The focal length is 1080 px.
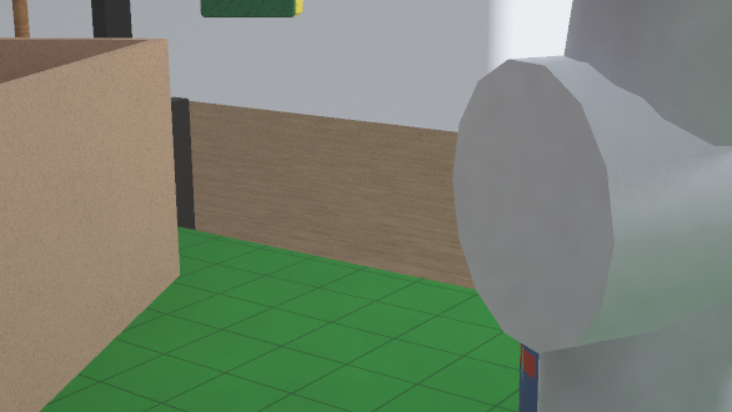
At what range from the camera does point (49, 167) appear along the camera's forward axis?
1.857 feet

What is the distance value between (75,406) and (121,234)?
133mm

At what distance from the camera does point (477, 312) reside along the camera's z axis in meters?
0.701

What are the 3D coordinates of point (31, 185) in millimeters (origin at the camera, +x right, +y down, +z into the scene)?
(-169, -10, 547)

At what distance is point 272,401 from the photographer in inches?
22.58

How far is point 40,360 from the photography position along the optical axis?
563 millimetres

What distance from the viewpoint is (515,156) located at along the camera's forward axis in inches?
13.60

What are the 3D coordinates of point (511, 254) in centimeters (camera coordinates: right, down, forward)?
(4.7, 1.6, 35.4)

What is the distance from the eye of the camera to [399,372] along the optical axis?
0.609 meters

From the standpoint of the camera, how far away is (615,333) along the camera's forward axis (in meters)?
0.330

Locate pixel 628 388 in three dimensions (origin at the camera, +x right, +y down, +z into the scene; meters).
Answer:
(0.084, 0.058, 0.346)

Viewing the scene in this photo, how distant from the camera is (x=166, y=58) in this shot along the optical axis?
740 mm

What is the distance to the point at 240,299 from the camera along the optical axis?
731mm
